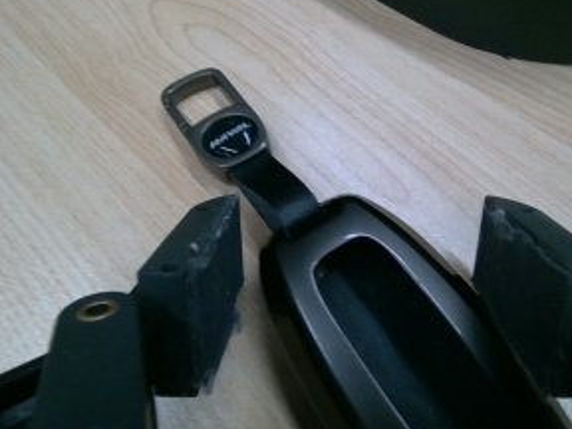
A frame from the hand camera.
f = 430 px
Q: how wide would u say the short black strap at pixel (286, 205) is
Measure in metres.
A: 0.011 metres
